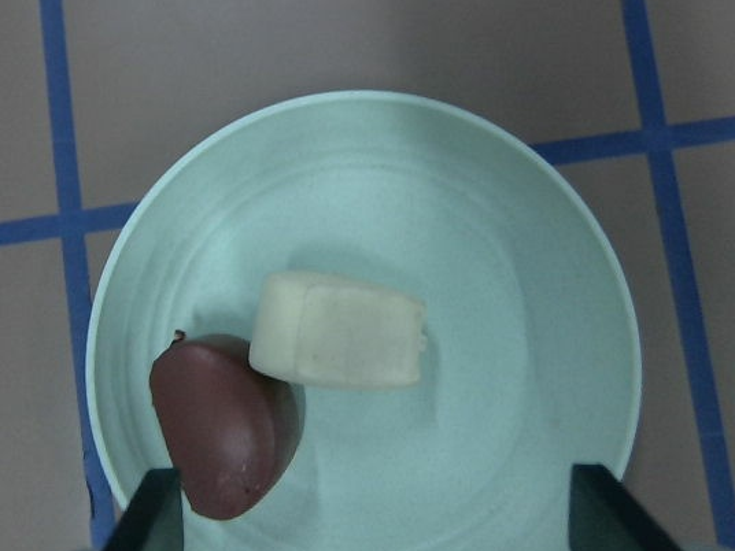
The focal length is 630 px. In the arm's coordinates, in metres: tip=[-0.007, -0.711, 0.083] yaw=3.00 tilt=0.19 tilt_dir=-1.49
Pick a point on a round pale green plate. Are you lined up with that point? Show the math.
Round pale green plate: pixel (435, 480)
Where the gripper would land: (363, 420)
Offset right in the image ≈ 0.027 m
Offset up in the image ≈ -0.022 m
Image right, in the arm's axes = (cos(yaw), sin(yaw)) = (cos(3.00), sin(3.00)) = (-0.990, 0.141)
Image up, in the arm's axes = (-sin(yaw), cos(yaw)) = (-0.141, -0.990)
Move = offset right × image right + offset up × image up = 0.027 × (-0.990, 0.141) + (-0.022) × (-0.141, -0.990) = (-0.024, 0.026) m
New position = tip + move = (-0.007, -0.711) + (-0.024, 0.026) = (-0.031, -0.685) m
Distance to move = √((-0.024)² + 0.026²) = 0.035 m
Lined up (within 0.02 m)? 0.035 ≥ 0.02, so no
